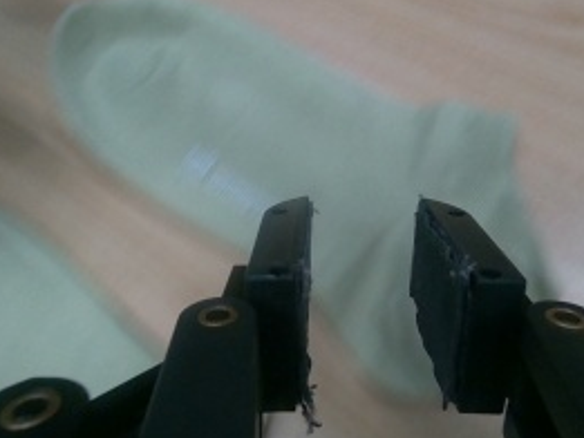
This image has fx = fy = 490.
Where along the depth axis is pixel (283,155), counting from the camera (centimeters)? Roughly is fine. -> 18
Where along the depth axis is pixel (144,106), counting from the camera (centimeters)? Roughly is fine. -> 19
Where along the depth axis is pixel (403,144), counting from the camera (centimeters)? Roughly is fine. -> 17
Where along the depth axis is pixel (504,215), counting from the camera (centimeters)? Roughly is fine. -> 16
Where along the depth axis is pixel (479,436), counting from the camera (centimeters)? Roughly is fine. -> 14
